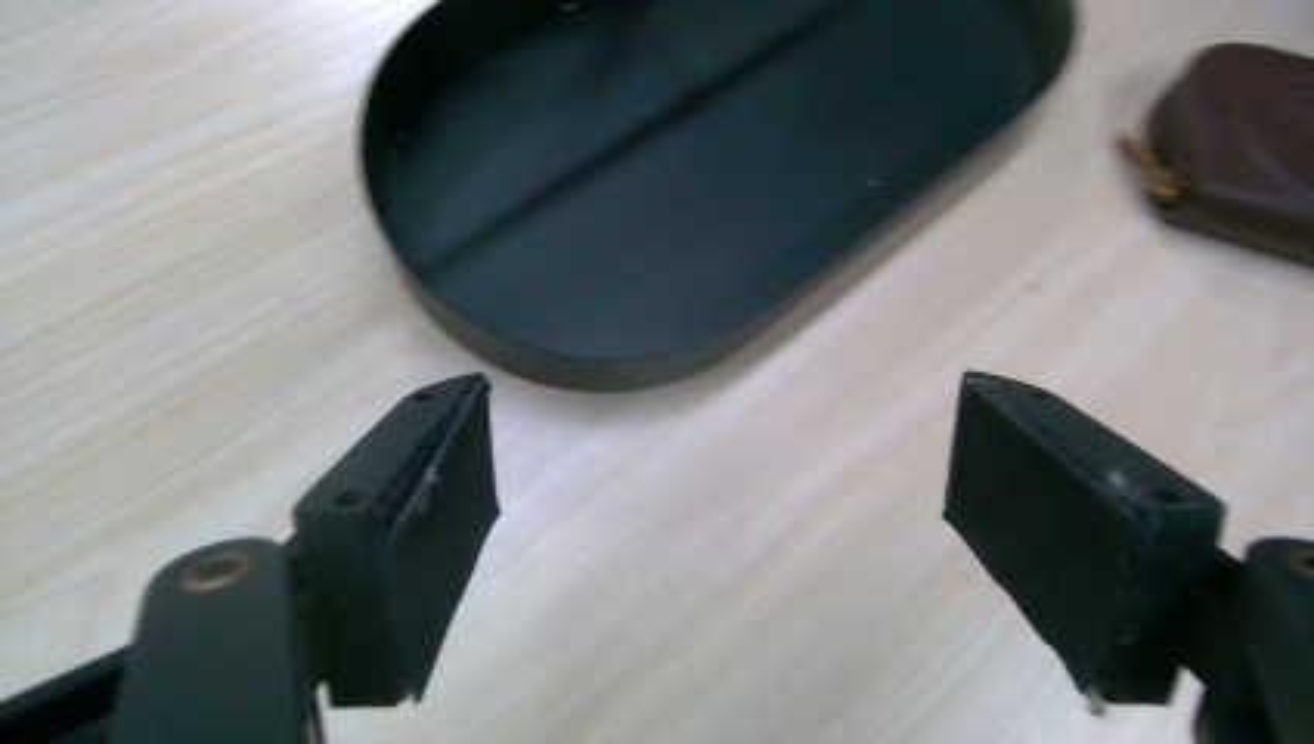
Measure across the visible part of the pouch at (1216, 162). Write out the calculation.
Actual span ≈ 8.1 cm
Opposite edges: (1216, 44), (1216, 237)
Span in the image = 237 - 44 = 193 px
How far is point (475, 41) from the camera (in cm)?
24.7
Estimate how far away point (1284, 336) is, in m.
0.258
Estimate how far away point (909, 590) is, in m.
0.205
